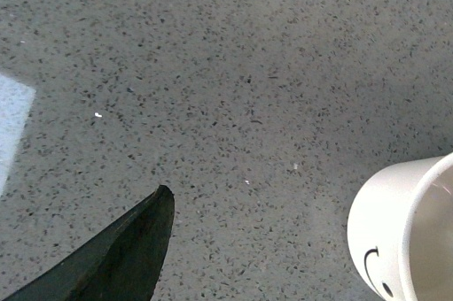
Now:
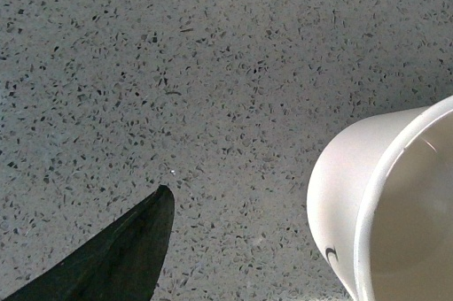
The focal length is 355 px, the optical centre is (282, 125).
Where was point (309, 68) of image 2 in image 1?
[360, 119]
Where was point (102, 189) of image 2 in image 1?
[192, 186]
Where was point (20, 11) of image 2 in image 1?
[158, 47]
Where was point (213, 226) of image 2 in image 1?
[271, 230]
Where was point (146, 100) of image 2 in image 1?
[236, 124]
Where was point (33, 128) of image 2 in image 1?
[151, 132]
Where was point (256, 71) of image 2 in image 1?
[320, 115]
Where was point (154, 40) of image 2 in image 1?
[248, 81]
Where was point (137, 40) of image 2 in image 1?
[236, 79]
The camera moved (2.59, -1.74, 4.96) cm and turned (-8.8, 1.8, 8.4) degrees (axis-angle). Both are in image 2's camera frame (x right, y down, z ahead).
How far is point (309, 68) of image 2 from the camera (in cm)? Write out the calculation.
Same point in image 1: (360, 119)
Lens distortion: small
Corrected for the turn = (360, 119) rotated by (8.8, -1.8, -8.4) degrees = (344, 54)
Disparity in x = 344 - 309 = 35 px
Pixels from centre = 344 - 282 = 62 px
Depth = (focal length × move right - pixels from centre × move ahead) / disparity = (355 × 2.59 - 62 × 4.96) / 35 = (919.45 - 307.52) / 35 = 611.93 / 35 = 17.5 cm
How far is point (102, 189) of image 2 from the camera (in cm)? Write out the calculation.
Same point in image 1: (192, 186)
Lens distortion: small
Corrected for the turn = (192, 186) rotated by (8.8, -1.8, -8.4) degrees = (188, 144)
Disparity in x = 188 - 102 = 86 px
Pixels from centre = 188 - 282 = -94 px
Depth = (focal length × move right - pixels from centre × move ahead) / disparity = (355 × 2.59 - (-94) × 4.96) / 86 = (919.45 - (-466.24)) / 86 = 1385.69 / 86 = 16.1 cm
